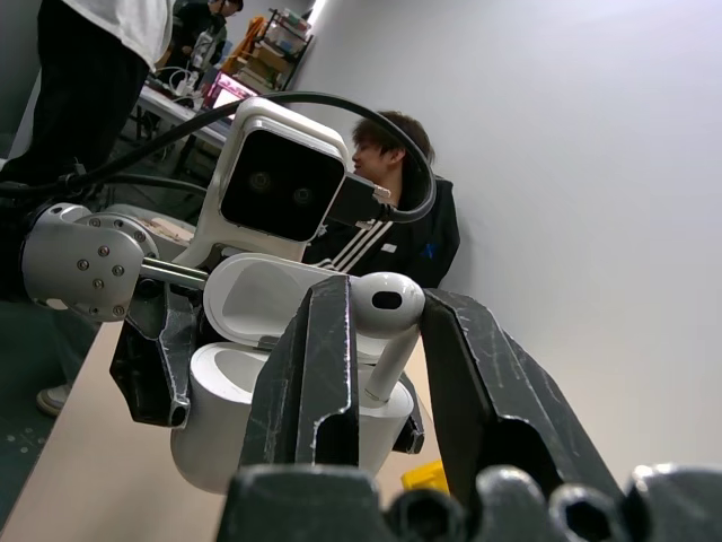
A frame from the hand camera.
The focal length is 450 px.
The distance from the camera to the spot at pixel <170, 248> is 22.8 cm.
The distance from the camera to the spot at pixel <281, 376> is 6.5 cm.
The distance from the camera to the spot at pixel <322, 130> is 17.3 cm.
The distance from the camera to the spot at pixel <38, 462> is 25.0 cm.
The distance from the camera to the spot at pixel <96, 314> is 23.4 cm.
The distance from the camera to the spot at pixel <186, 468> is 11.4 cm.
